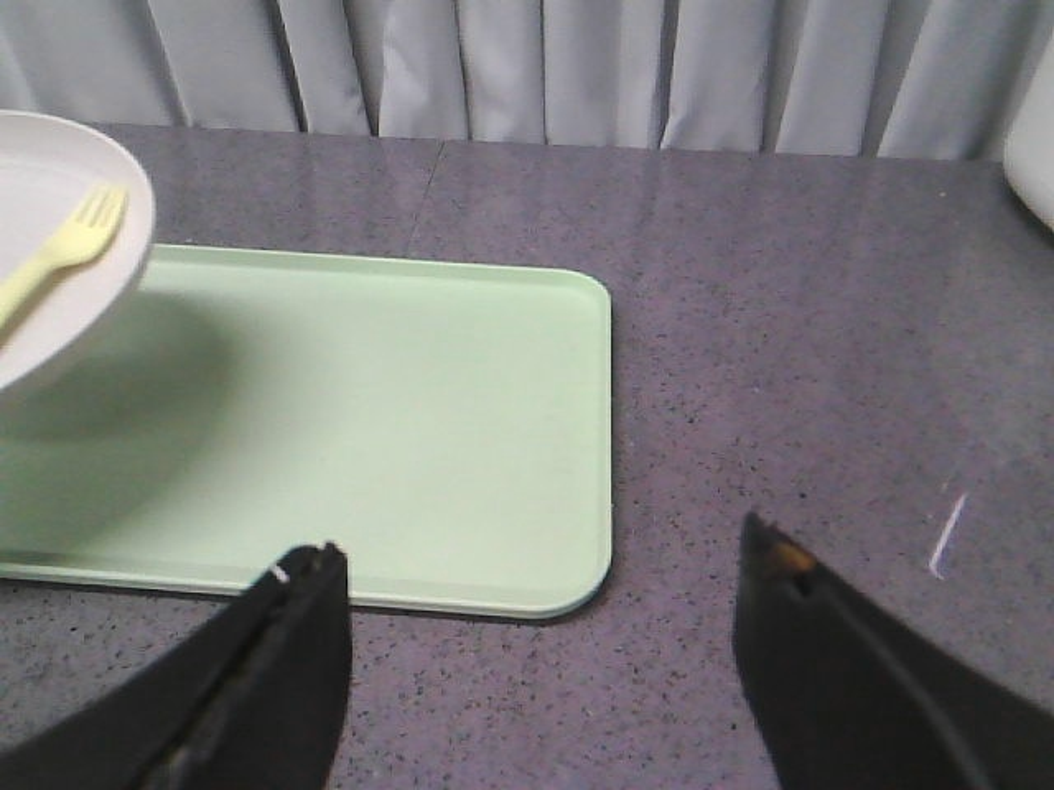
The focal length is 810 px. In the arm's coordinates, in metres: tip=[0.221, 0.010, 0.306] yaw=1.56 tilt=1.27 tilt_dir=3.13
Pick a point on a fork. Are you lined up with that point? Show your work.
Fork: at (83, 237)
Spot straight below the gripper: below the image
Gap right in the image ≈ -0.208 m
Gap up in the image ≈ 0.265 m
Image right, in the arm's axes = (cos(yaw), sin(yaw)) = (cos(1.56), sin(1.56)) = (0.011, 1.000)
Image up, in the arm's axes = (-sin(yaw), cos(yaw)) = (-1.000, 0.011)
Move = gap right × image right + gap up × image up = -0.208 × (0.011, 1.000) + 0.265 × (-1.000, 0.011) = (-0.267, -0.205) m
Goal = tip + move = (0.221, 0.010) + (-0.267, -0.205) = (-0.046, -0.195) m
Distance to move = √((-0.267)² + (-0.205)²) = 0.337 m
Lined up (within 0.02 m)? 0.337 ≥ 0.02, so no
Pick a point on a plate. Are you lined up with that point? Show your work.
Plate: at (53, 157)
Spot straight below the gripper: below the image
Gap right in the image ≈ -0.242 m
Gap up in the image ≈ 0.322 m
Image right, in the arm's axes = (cos(yaw), sin(yaw)) = (cos(1.56), sin(1.56)) = (0.011, 1.000)
Image up, in the arm's axes = (-sin(yaw), cos(yaw)) = (-1.000, 0.011)
Move = gap right × image right + gap up × image up = -0.242 × (0.011, 1.000) + 0.322 × (-1.000, 0.011) = (-0.325, -0.238) m
Goal = tip + move = (0.221, 0.010) + (-0.325, -0.238) = (-0.104, -0.228) m
Distance to move = √((-0.325)² + (-0.238)²) = 0.403 m
Lined up (within 0.02 m)? 0.403 ≥ 0.02, so no
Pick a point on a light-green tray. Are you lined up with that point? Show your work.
Light-green tray: at (407, 412)
Spot straight below the gripper: below the image
Gap right in the image ≈ -0.069 m
Gap up in the image ≈ 0.261 m
Image right, in the arm's axes = (cos(yaw), sin(yaw)) = (cos(1.56), sin(1.56)) = (0.011, 1.000)
Image up, in the arm's axes = (-sin(yaw), cos(yaw)) = (-1.000, 0.011)
Move = gap right × image right + gap up × image up = -0.069 × (0.011, 1.000) + 0.261 × (-1.000, 0.011) = (-0.262, -0.066) m
Goal = tip + move = (0.221, 0.010) + (-0.262, -0.066) = (-0.041, -0.056) m
Distance to move = √((-0.262)² + (-0.066)²) = 0.270 m
Lined up (within 0.02 m)? 0.270 ≥ 0.02, so no
